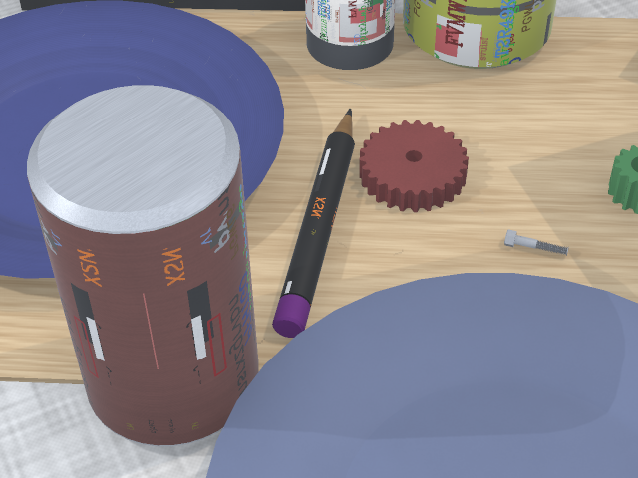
The camera is separated from the gear at (x=413, y=165) by 51.5 cm.
The distance separating the spot at pixel (x=495, y=345) and the can at (x=150, y=258) is roughly 15.7 cm.
The distance between the lens and the marker at (x=315, y=232) is 48.6 cm.
The bolt at (x=531, y=243) and the gear at (x=413, y=165) are 6.3 cm apart.
In this image, the depth of the spot at pixel (x=263, y=305) is roughly 47.7 cm.
In camera coordinates, the bolt at (x=531, y=243) has a depth of 49.2 cm.
From the viewpoint of this photo, the can at (x=150, y=258) is 35.3 cm away.
